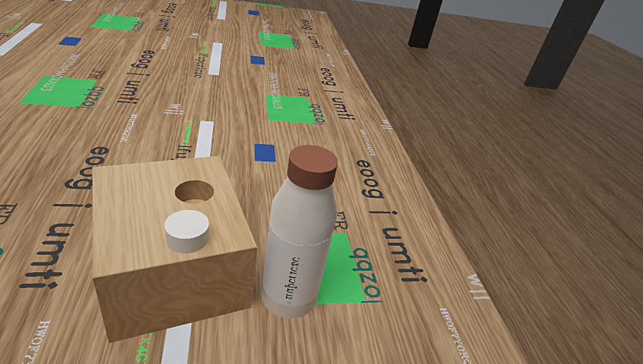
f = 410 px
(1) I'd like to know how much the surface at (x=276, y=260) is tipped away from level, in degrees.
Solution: 90
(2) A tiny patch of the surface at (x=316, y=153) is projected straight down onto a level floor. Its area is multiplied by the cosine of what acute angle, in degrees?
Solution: 0
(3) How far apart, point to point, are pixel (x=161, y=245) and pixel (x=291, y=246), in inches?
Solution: 3.3
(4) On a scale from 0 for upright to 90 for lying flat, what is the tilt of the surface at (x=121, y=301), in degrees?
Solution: 0
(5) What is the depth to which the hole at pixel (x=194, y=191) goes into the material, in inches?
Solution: 0.8
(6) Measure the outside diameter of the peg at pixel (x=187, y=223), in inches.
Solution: 1.1
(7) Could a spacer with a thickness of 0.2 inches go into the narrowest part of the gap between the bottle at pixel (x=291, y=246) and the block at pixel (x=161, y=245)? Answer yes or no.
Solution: Yes
